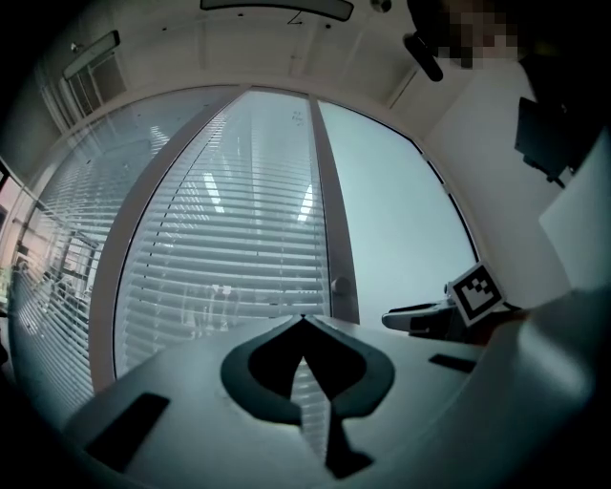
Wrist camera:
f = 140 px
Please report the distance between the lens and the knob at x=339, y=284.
235 mm.
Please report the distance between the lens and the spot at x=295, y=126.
445 mm.
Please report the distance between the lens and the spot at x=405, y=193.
468 mm.
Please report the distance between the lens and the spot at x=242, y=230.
254 mm.
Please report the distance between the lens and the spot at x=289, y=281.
237 mm.
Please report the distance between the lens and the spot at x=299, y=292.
232 mm.
